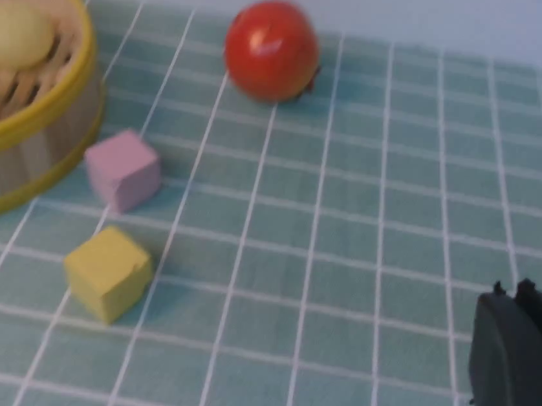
- For grasp planning: is the width of the yellow cube located at column 108, row 264 more than 80 mm?
A) Yes
B) No
- B) No
- Is the pink cube located at column 122, row 160 over 40 mm across?
A) No
B) Yes
- B) Yes
- If the pink cube located at column 122, row 160 is your reference, is the yellow cube located at column 108, row 264 up or down in this image?
A) up
B) down
- B) down
